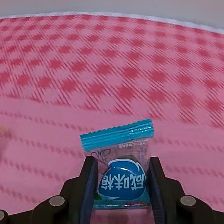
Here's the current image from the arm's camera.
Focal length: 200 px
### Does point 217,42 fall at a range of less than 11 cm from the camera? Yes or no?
no

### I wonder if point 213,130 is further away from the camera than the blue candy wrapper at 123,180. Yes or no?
yes

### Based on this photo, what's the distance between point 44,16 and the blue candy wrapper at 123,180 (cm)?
28.0 cm or so.

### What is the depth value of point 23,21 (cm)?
The depth is 27.1 cm.

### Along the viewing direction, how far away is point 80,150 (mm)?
136 mm from the camera.

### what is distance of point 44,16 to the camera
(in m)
Roughly 0.278 m.

